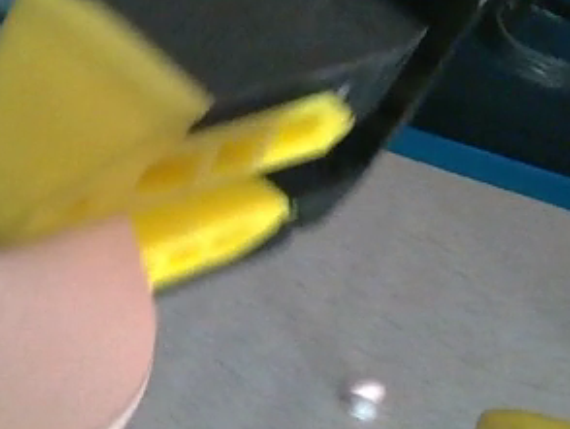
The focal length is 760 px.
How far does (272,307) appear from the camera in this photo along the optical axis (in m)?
0.502

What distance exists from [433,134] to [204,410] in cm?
39.5

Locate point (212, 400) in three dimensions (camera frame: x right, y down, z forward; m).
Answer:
(-0.042, 0.106, 0.434)

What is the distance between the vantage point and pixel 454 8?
0.126 meters

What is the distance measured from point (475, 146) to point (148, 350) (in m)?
0.648

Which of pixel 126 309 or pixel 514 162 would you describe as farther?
pixel 514 162

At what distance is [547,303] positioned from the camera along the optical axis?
21.64 inches

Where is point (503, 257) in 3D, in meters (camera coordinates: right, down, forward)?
(0.157, 0.030, 0.583)

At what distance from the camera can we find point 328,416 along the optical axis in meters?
0.441

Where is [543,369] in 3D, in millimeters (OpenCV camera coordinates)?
(157, 95, 499)

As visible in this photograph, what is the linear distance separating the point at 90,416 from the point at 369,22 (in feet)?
0.239

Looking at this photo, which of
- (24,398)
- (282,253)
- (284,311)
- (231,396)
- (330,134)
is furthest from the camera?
(282,253)

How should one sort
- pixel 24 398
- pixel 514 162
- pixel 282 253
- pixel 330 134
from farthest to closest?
1. pixel 514 162
2. pixel 282 253
3. pixel 330 134
4. pixel 24 398

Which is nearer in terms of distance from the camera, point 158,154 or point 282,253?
point 158,154

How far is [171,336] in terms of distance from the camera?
18.39 inches

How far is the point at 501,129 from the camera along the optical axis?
27.52 inches

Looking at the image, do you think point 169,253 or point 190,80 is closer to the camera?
point 190,80

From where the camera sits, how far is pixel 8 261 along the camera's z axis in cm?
10.3

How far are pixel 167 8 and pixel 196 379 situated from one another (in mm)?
362

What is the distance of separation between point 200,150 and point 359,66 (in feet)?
0.089

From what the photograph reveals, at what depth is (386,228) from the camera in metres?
0.588

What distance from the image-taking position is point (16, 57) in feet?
0.334

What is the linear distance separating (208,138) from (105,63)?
18mm
